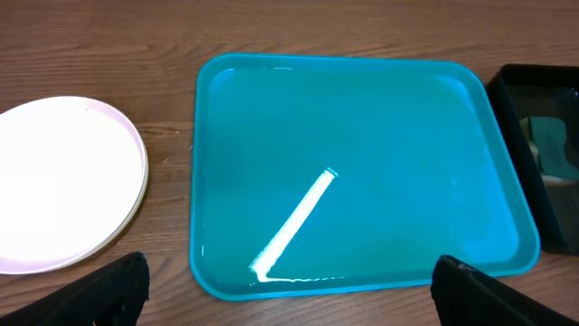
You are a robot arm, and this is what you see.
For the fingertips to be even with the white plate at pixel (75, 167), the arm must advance 21.6cm.
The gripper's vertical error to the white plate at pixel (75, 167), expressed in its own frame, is 7.3cm down.
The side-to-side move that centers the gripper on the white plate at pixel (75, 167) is 23.8cm left.
